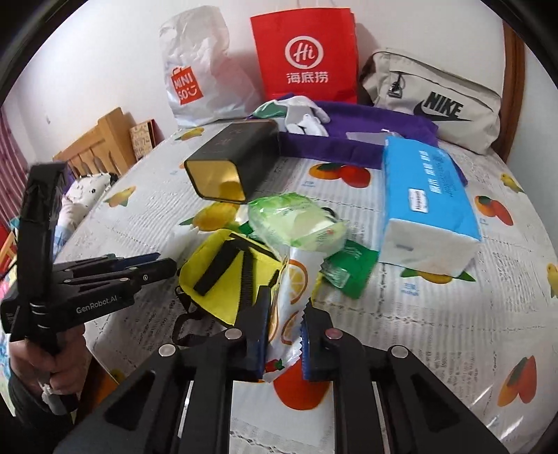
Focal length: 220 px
I'd like the distance from the camera to the fruit-print sachet at (291, 304). Give it in meters. Answer in a sentence. Seen from the camera, the fruit-print sachet at (291, 304) lies at a depth of 0.093 m.
Compare pixel (218, 89) with pixel (122, 150): which one is closer to the camera? Answer in a sentence. In the depth comparison of pixel (218, 89) and pixel (122, 150), the closer one is pixel (218, 89).
I'm wondering how far the fruit-print sachet at (291, 304) is from pixel (458, 283). Give it in meters. Answer in a sentence. The estimated distance from the fruit-print sachet at (291, 304) to pixel (458, 283) is 0.170 m.
How far back from the lens is pixel (313, 214) in meters? Answer in a sentence. Pixel (313, 214) lies at roughly 0.160 m from the camera.
Between pixel (214, 268) and pixel (251, 405), which is nearer the lens? Answer in a sentence. Depth-wise, of pixel (251, 405) and pixel (214, 268), the nearer is pixel (251, 405).
I'd like the distance from the camera to pixel (458, 283). Give it in meters. Answer in a sentence. From the lens, pixel (458, 283) is about 0.149 m away.
So how far away from us is pixel (173, 104) in this picture in meters? Answer in a sentence. The distance from the camera to pixel (173, 104) is 0.442 m.
